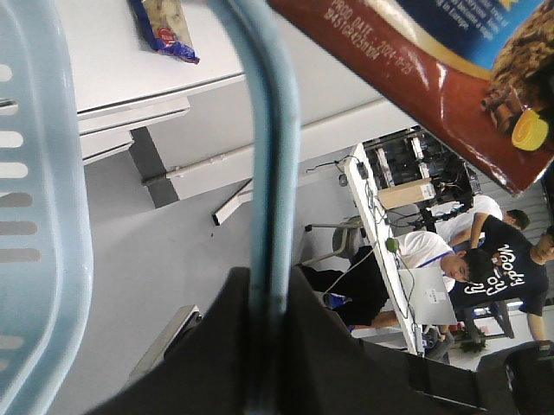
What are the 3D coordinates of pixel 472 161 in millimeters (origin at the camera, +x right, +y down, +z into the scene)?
(102, -13, 215)

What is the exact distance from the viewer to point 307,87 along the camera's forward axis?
132.4 cm

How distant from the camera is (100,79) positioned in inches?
20.72

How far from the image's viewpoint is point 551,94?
0.709 ft

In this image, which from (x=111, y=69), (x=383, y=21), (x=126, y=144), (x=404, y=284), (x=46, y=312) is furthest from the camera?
(x=404, y=284)

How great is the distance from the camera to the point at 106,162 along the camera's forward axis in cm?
143.5

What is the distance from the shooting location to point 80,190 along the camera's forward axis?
26.1 cm

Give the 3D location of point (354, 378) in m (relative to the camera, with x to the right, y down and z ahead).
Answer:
(0.013, 0.029, 0.066)

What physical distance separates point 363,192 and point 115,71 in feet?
4.92

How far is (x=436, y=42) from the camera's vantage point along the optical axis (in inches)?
8.27

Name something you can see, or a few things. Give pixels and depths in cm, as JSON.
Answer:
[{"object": "desk", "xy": [384, 237], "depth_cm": 203.4}, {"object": "handle", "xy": [273, 130], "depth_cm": 8.9}]

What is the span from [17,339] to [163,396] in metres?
0.22

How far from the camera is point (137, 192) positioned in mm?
1534

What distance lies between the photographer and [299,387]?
66mm

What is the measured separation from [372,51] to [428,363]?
34.4cm

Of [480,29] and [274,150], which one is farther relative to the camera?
[480,29]

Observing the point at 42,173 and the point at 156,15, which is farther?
the point at 156,15

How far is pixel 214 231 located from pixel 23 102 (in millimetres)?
1721
